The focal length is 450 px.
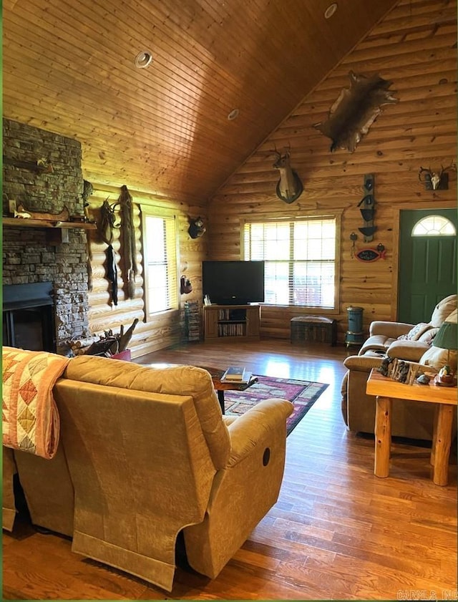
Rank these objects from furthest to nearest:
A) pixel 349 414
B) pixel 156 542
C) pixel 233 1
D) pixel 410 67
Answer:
pixel 410 67, pixel 233 1, pixel 349 414, pixel 156 542

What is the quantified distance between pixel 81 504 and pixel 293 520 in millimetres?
1193

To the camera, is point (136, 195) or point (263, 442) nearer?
point (263, 442)

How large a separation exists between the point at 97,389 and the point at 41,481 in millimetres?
793

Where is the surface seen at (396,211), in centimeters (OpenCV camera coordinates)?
(250, -133, 675)

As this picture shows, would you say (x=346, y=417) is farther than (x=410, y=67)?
No

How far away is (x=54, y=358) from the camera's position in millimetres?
2121

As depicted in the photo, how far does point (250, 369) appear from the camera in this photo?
5.78m

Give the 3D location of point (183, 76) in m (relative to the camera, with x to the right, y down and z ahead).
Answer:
(-0.50, -2.49, 5.01)

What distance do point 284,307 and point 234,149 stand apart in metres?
2.70

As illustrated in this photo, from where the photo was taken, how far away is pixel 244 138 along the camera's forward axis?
701 centimetres

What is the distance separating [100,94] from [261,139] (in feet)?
11.2

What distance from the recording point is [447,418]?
115 inches

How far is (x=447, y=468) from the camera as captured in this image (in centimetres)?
298

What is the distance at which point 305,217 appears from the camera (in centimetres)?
740

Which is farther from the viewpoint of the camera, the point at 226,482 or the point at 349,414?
the point at 349,414

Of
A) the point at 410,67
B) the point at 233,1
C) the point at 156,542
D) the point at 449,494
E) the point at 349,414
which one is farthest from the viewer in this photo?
the point at 410,67

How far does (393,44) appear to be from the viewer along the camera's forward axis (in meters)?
6.25

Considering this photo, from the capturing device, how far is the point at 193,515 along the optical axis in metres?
1.93

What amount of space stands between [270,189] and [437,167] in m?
2.54

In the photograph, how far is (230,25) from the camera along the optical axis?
15.4 feet

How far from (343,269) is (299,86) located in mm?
2799

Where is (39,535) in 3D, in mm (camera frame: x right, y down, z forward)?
(-1036, 1280, 2471)
